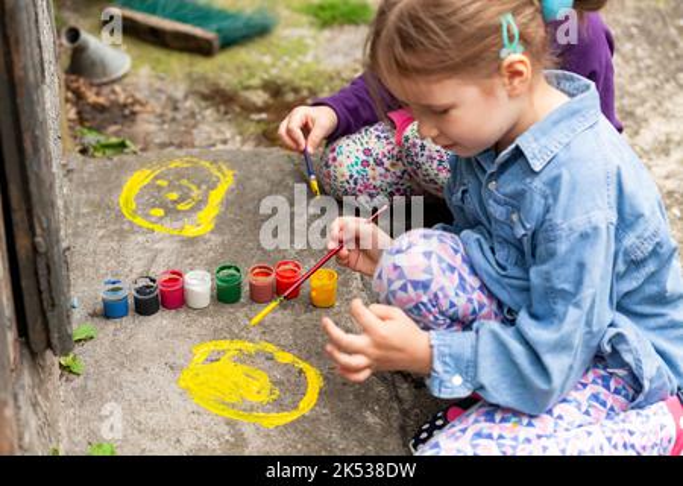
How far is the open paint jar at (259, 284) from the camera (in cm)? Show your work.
Edges: (261, 264), (261, 303)
Real size ≈ 9.6 cm
Apparent size = 303 - 264 = 39 px
Focal length ≈ 970 px
Depth = focal length × real size / apparent size = 970 × 9.6 / 39 = 238.8 cm
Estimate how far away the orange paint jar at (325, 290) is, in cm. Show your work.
Edges: (323, 268), (323, 308)
Real size ≈ 9.8 cm
Apparent size = 308 - 268 = 40 px
Depth = focal length × real size / apparent size = 970 × 9.8 / 40 = 237.7 cm
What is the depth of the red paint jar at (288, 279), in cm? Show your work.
Edges: (288, 259), (289, 299)
Real size ≈ 9.8 cm
Apparent size = √((289 - 288)² + (299 - 259)²) = 40 px
Depth = focal length × real size / apparent size = 970 × 9.8 / 40 = 237.7 cm
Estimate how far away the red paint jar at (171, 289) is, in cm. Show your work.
Edges: (169, 270), (173, 309)
Real size ≈ 9.5 cm
Apparent size = √((173 - 169)² + (309 - 270)²) = 39 px
Depth = focal length × real size / apparent size = 970 × 9.5 / 39 = 236.3 cm
